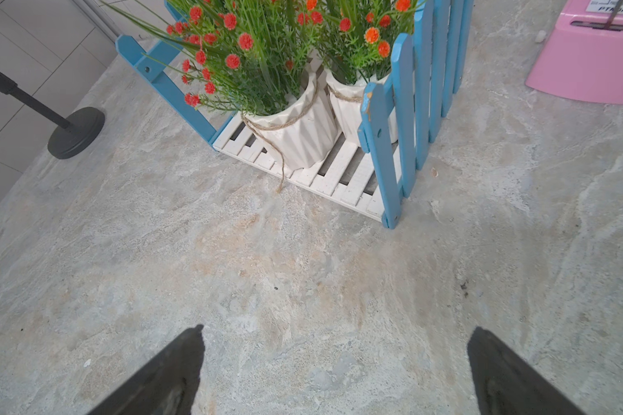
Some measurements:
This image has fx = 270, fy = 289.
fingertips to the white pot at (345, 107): 8.6 in.
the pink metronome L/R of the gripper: Right.
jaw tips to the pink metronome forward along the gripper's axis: 8.6 in.
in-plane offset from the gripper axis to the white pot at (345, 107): 0.2 in to the right, 1.0 in up.
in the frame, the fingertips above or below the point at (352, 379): Above.
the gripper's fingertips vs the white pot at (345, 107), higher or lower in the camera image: Lower.
